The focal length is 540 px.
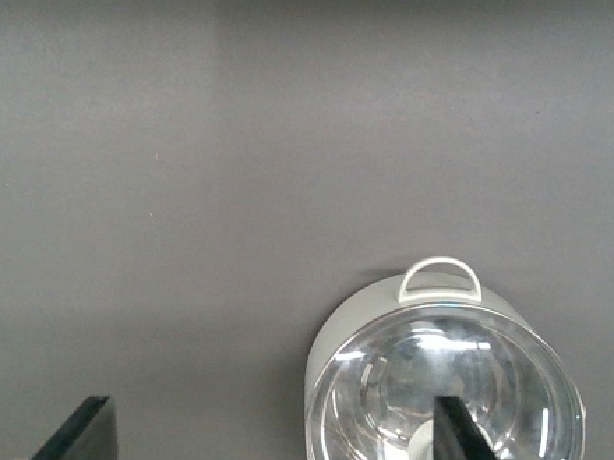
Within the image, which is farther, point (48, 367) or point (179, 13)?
point (48, 367)

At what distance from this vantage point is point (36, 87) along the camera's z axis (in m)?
0.571

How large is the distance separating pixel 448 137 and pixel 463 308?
19.7 cm

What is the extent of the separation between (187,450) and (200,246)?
0.237m

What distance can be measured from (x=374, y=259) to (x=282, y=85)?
210 millimetres

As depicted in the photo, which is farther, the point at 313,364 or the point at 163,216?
the point at 163,216

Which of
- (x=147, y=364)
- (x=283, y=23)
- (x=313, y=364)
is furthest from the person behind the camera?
(x=147, y=364)

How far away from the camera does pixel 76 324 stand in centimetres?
59.9

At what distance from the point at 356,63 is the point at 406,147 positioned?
0.334 ft

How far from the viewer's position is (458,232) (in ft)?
1.902

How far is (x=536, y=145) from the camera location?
0.568 meters

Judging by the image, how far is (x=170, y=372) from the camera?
1.980 ft

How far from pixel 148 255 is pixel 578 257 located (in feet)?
1.523

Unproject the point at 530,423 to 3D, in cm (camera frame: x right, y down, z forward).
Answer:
(22.0, 19.0, 53.2)

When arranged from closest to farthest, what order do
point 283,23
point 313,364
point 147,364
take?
1. point 313,364
2. point 283,23
3. point 147,364

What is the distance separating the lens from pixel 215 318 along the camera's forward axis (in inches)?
23.43

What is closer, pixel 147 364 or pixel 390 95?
pixel 390 95

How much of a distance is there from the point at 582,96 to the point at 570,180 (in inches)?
3.45

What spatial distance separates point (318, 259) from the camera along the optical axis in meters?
0.586

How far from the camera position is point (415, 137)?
0.569 metres

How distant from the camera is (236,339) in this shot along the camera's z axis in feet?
1.961

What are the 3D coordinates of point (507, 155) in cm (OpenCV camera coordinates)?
(21.1, -7.9, 56.9)

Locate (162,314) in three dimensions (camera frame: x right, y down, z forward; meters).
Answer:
(-0.160, 0.093, 0.596)
